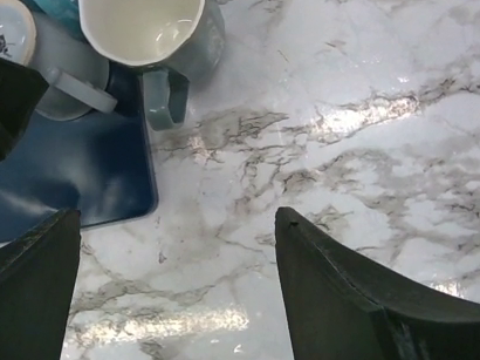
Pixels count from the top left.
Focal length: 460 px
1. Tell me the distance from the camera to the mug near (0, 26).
0.325 m
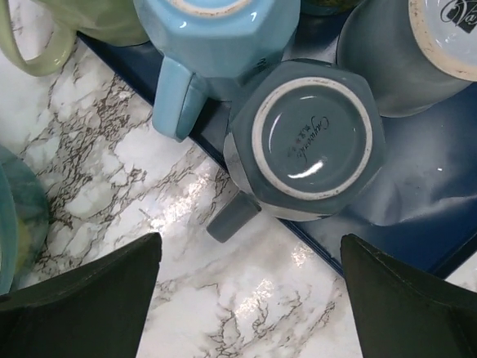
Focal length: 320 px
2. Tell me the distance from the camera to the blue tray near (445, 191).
0.240 m
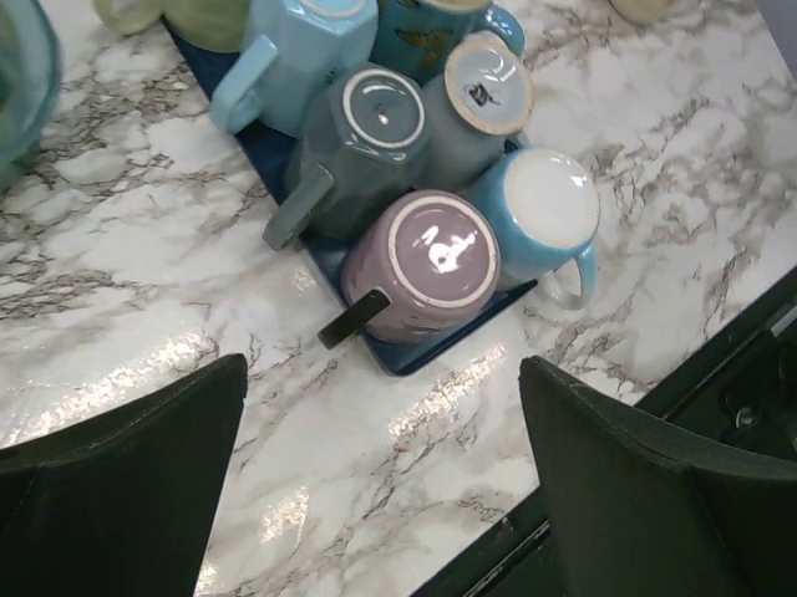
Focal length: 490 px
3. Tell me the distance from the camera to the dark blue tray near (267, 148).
0.357 m
